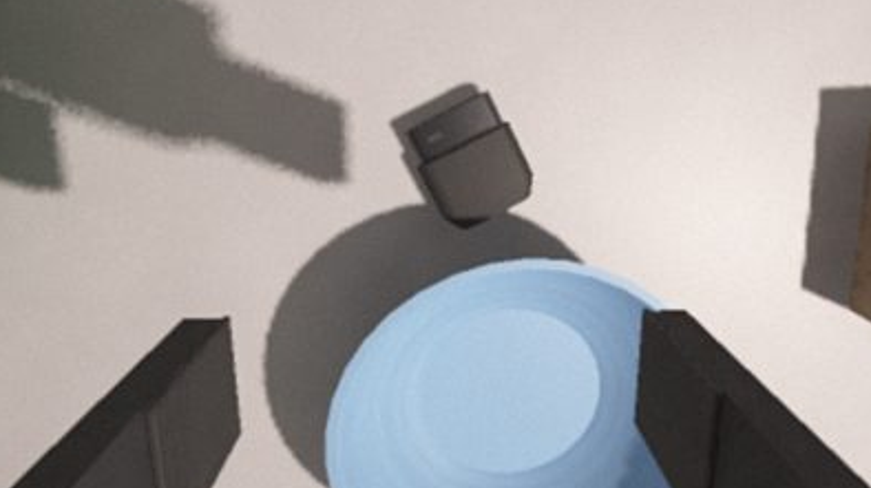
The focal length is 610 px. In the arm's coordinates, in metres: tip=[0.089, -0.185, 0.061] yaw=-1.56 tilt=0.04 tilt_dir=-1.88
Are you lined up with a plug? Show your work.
Plug: at (471, 162)
Where the gripper would land: (426, 229)
Offset right in the picture: about 0.014 m
Offset up in the picture: about 0.024 m
Picture right, in the arm's axes = (cos(yaw), sin(yaw)) = (cos(-1.56), sin(-1.56)) = (0.011, -1.000)
Picture up, in the arm's axes = (-sin(yaw), cos(yaw)) = (1.000, 0.011)
Move = offset right * picture right + offset up * picture up = 0.014 * (0.011, -1.000) + 0.024 * (1.000, 0.011) = (0.024, -0.014) m
Goal = tip + move = (0.089, -0.185) + (0.024, -0.014) = (0.113, -0.199) m
Distance to move = sqrt(0.024^2 + (-0.014)^2) = 0.028 m
Lined up (within 0.02 m)? 0.028 >= 0.02, so no
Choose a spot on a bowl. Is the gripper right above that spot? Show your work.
Bowl: at (502, 436)
Where the gripper would land: (426, 229)
Offset right in the picture: about 0.026 m
Offset up in the picture: about -0.078 m
Picture right, in the arm's axes = (cos(yaw), sin(yaw)) = (cos(-1.56), sin(-1.56)) = (0.011, -1.000)
Picture up, in the arm's axes = (-sin(yaw), cos(yaw)) = (1.000, 0.011)
Move = offset right * picture right + offset up * picture up = 0.026 * (0.011, -1.000) + (-0.078) * (1.000, 0.011) = (-0.078, -0.027) m
Goal = tip + move = (0.089, -0.185) + (-0.078, -0.027) = (0.011, -0.212) m
Distance to move = sqrt((-0.078)^2 + (-0.027)^2) = 0.083 m
Lined up (within 0.02 m)? 0.083 >= 0.02, so no
